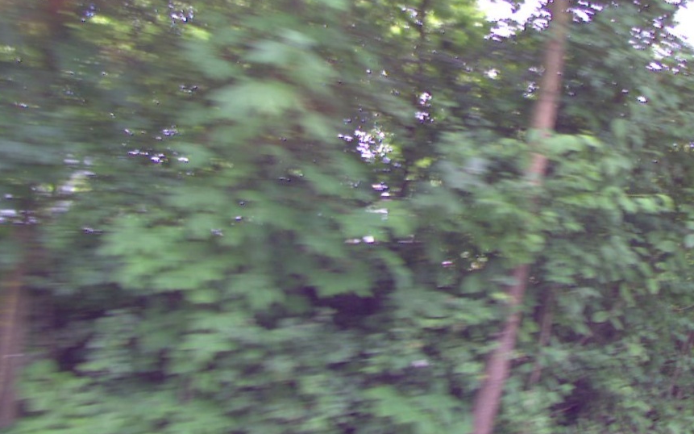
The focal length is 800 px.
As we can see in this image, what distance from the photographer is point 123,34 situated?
132 inches

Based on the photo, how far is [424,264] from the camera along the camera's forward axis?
3.68m

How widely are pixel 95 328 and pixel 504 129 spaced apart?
2.21 metres

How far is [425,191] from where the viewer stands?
310 centimetres

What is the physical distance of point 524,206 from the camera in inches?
132

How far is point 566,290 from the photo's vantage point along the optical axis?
3.85 meters

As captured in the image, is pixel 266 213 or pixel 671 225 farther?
pixel 671 225

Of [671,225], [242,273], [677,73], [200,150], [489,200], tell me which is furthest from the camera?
[671,225]

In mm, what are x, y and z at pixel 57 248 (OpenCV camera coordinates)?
(-1135, 118, 3127)

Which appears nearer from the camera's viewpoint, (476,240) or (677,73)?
(476,240)

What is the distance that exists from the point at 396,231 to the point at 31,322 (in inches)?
67.3

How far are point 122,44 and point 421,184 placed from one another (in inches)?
54.0

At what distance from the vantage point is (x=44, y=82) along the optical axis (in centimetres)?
304

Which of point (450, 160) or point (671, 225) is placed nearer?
point (450, 160)

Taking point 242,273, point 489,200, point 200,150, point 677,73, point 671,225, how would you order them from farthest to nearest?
1. point 671,225
2. point 677,73
3. point 489,200
4. point 242,273
5. point 200,150

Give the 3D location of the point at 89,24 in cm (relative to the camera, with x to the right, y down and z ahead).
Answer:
(-110, -78, 343)

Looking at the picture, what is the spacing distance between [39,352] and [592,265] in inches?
102

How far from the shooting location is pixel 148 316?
3.20 m

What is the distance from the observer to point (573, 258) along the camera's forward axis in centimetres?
371

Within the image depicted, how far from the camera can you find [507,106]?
369 cm

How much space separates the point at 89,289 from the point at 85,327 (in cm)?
20

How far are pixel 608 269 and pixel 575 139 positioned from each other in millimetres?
1456

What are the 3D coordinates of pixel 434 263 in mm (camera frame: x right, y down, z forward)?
(382, 197, 3494)
